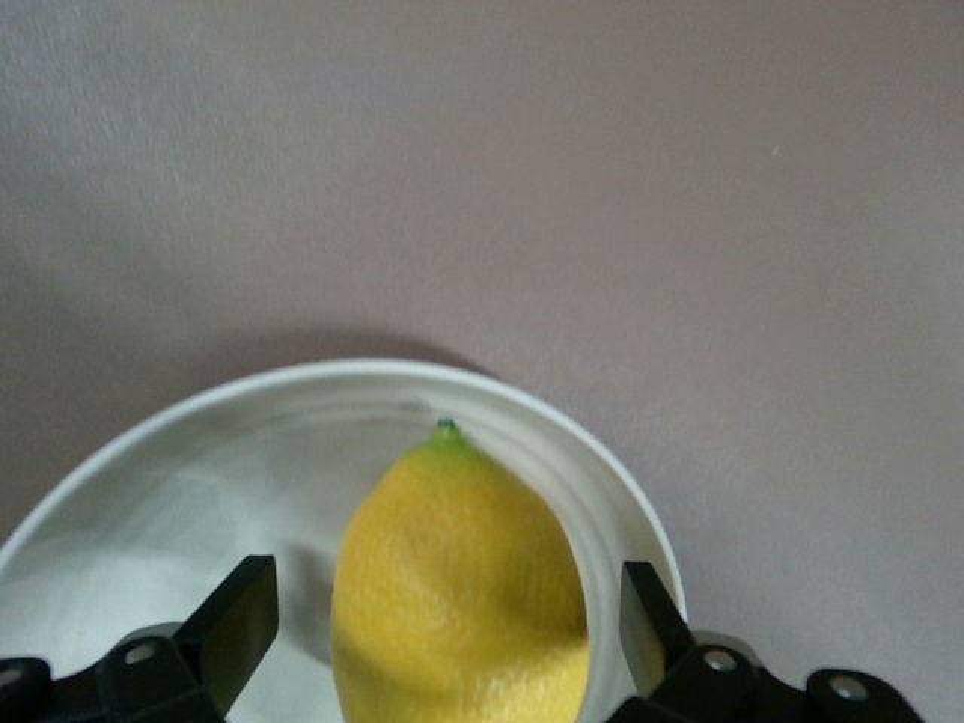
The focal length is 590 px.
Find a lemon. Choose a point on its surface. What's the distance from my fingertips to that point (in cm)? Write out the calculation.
Where the fingertips would meet: pixel (450, 588), depth ~ 16.4 cm
Lemon: pixel (460, 609), depth ~ 12.2 cm
Ahead = object depth - fingertip depth = 12.2 - 16.4 = -4.2 cm
Right of the fingertips ~ 0.5 cm
Down from the fingertips ~ -1.2 cm
Straight-line distance = sqrt(ahead**2 + right**2 + down**2) = sqrt((-4.2)**2 + 0.5**2 + (-1.2)**2) = 4.4 cm
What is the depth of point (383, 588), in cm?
12.6
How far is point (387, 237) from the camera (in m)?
0.169
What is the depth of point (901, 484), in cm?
23.4
